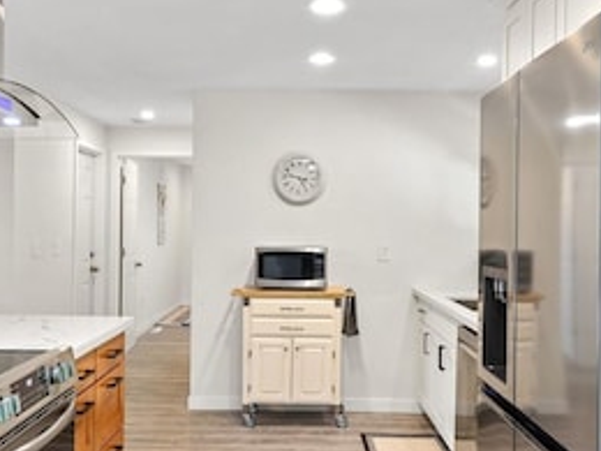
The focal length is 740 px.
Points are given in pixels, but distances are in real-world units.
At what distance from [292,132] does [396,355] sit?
179cm

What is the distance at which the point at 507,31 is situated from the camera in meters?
3.14

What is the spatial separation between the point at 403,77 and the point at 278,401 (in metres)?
2.31

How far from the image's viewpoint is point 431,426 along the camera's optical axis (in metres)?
5.01

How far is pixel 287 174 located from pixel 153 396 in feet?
6.73

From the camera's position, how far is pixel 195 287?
537 centimetres

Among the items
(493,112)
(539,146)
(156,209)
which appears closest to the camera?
(539,146)

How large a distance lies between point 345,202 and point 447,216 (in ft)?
2.47

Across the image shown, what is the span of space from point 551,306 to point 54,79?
4.25 metres

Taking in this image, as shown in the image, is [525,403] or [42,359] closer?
[525,403]

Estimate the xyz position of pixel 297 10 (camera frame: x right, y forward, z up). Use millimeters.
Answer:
(-19, 3425, 997)

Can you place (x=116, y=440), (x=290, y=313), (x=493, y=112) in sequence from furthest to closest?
(x=290, y=313) > (x=116, y=440) > (x=493, y=112)

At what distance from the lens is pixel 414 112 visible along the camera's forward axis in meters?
5.45

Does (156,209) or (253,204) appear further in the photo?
(156,209)

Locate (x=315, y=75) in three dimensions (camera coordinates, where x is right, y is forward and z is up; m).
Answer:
(0.10, 4.88, 0.99)

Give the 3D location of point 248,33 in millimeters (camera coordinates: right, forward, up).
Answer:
(-274, 3843, 1000)

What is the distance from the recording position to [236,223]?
213 inches

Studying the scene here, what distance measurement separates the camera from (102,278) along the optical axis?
301 inches

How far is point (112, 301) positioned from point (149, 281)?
159cm

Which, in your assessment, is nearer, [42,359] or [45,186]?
[42,359]

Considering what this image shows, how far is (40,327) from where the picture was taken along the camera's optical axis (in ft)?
10.0

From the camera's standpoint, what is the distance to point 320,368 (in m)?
4.97
